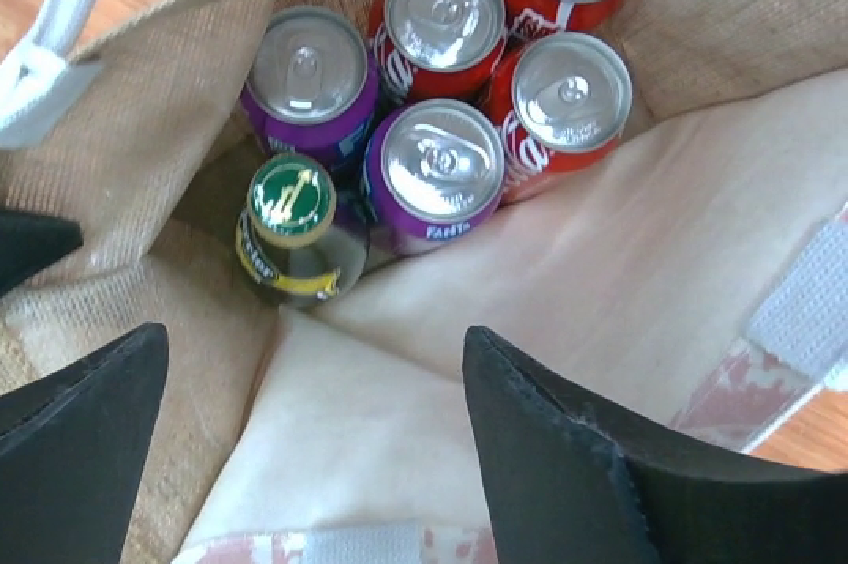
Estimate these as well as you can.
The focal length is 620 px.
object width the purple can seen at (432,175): 62 mm
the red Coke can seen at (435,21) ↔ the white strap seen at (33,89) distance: 172 mm
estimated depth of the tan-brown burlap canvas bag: 220 mm
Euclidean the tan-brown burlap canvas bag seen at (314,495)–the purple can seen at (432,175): 138 mm
